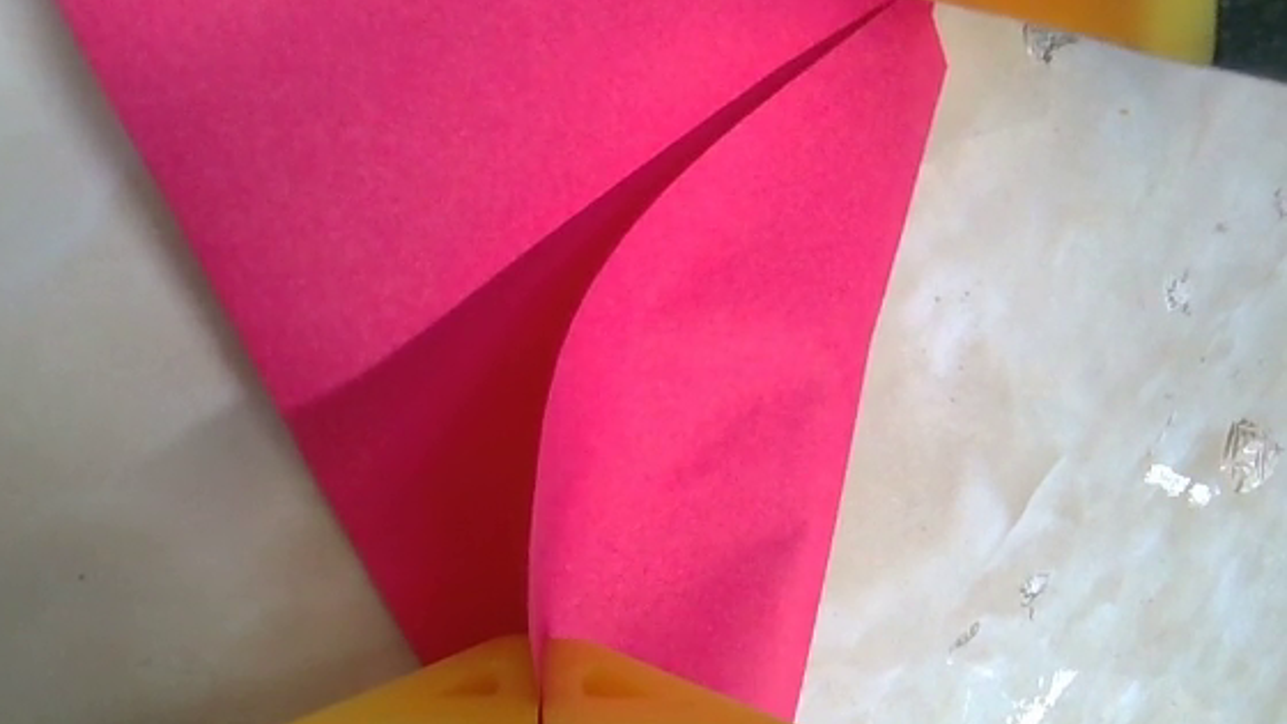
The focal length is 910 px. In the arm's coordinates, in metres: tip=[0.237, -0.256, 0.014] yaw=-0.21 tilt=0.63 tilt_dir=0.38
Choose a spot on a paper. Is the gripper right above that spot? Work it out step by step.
Paper: at (417, 44)
Going straight down, the gripper lands at: (533, 674)
Offset right in the image ≈ -0.013 m
Offset up in the image ≈ 0.063 m
Image right, in the arm's axes = (cos(yaw), sin(yaw)) = (cos(-0.21), sin(-0.21)) = (0.978, -0.208)
Image up, in the arm's axes = (-sin(yaw), cos(yaw)) = (0.208, 0.978)
Move = offset right × image right + offset up × image up = -0.013 × (0.978, -0.208) + 0.063 × (0.208, 0.978) = (0.000, 0.064) m
New position = tip + move = (0.237, -0.256) + (0.000, 0.064) = (0.237, -0.192) m
Distance to move = √(0.000² + 0.064²) = 0.064 m
Lined up (within 0.02 m)? 0.064 ≥ 0.02, so no
